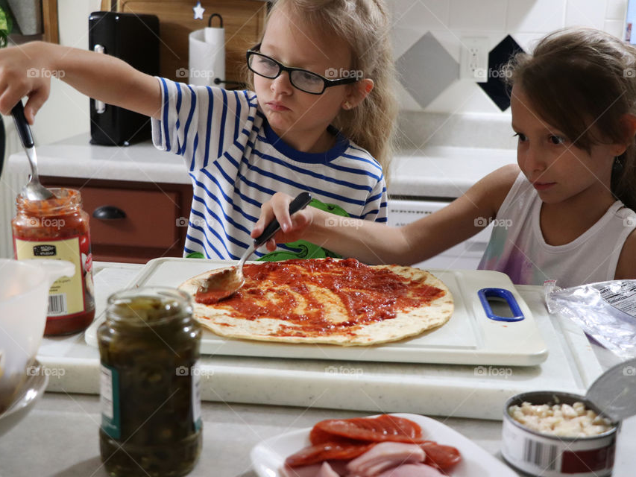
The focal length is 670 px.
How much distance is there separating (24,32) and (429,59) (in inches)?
58.0

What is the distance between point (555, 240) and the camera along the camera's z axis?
1374mm

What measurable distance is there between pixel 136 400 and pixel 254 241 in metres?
0.51

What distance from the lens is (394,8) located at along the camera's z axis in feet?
7.54

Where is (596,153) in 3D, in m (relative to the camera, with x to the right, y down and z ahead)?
(0.52, -0.16, 1.25)

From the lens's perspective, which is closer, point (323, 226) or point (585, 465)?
point (585, 465)

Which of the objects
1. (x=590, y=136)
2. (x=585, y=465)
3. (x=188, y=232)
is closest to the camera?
(x=585, y=465)

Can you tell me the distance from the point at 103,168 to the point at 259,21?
2.55ft

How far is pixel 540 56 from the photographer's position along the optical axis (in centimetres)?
126

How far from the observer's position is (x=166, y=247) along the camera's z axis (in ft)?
6.57

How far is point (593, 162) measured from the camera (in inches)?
49.4

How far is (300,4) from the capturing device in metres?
1.28

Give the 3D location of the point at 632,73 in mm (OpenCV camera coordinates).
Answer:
(581, -305, 1233)

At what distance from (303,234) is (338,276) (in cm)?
16

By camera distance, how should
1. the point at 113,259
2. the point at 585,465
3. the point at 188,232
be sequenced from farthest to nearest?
the point at 113,259 > the point at 188,232 > the point at 585,465

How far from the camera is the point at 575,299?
100 cm

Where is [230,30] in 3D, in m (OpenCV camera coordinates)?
(-0.30, -0.72, 2.36)

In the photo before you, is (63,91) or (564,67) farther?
(63,91)

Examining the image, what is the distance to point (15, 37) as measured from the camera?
2.51m

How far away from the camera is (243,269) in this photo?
1.10 metres

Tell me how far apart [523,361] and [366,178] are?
2.34 ft

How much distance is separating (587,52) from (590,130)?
5.6 inches
